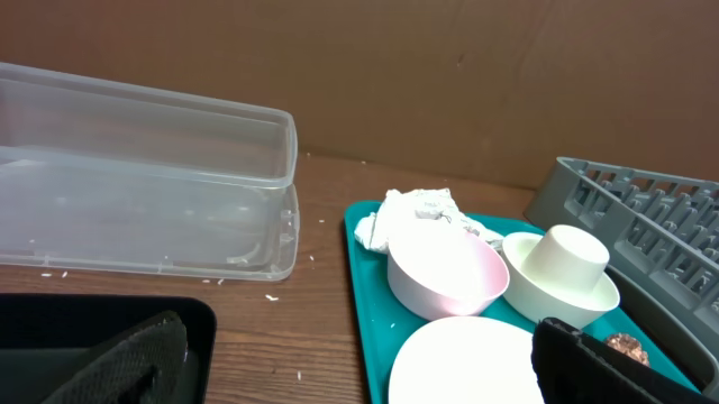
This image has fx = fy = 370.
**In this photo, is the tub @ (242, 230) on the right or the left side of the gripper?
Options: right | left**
left

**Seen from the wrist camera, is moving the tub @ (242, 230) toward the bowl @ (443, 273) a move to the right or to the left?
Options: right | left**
right

